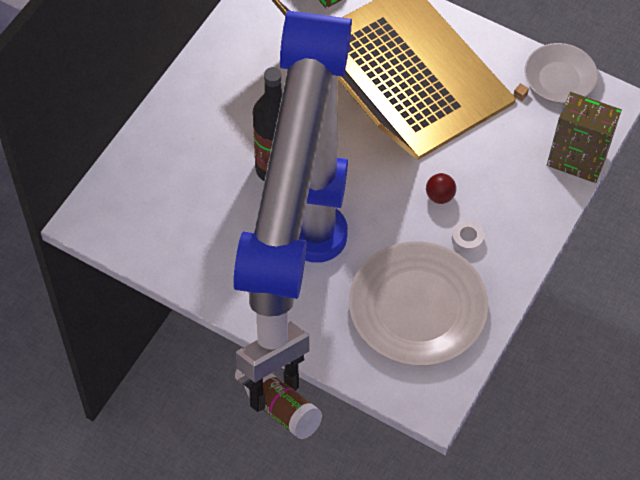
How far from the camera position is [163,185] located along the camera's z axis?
9.445 ft

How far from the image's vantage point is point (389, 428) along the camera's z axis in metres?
3.583

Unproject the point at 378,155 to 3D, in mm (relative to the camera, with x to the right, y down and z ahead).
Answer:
(112, -162, 2918)

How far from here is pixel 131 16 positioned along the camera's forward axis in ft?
9.025

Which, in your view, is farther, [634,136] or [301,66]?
[634,136]

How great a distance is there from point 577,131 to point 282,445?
1.174m

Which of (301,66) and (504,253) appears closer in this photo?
(301,66)

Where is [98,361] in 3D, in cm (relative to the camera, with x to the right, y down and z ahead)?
(-49.9, 27.4, 342.6)

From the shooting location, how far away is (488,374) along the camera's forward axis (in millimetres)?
2692

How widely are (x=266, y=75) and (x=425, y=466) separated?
125.7 centimetres

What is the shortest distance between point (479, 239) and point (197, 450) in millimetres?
1064

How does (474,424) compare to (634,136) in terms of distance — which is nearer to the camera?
(474,424)

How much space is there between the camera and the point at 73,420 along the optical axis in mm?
3584

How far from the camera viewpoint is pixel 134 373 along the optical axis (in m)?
3.646

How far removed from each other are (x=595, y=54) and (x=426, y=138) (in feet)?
4.462

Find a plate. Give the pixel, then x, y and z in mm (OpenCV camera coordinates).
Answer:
(418,303), at (178, 115, 2756)

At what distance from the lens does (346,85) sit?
2.746 m

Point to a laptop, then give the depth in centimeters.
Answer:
[417,75], 299.6 centimeters

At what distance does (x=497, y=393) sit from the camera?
11.911 ft
